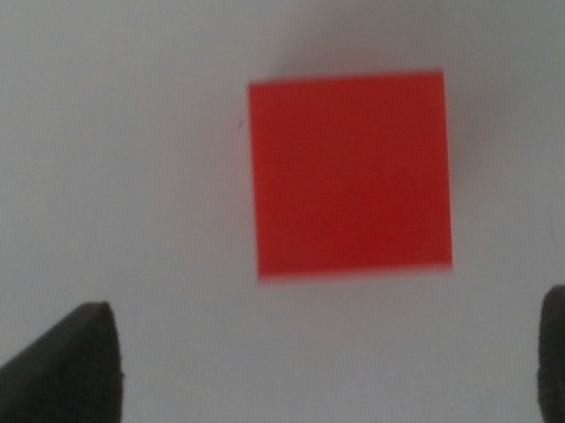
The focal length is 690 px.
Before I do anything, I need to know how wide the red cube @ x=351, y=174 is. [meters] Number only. 0.049
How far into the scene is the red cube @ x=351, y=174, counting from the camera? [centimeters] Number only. 17.0
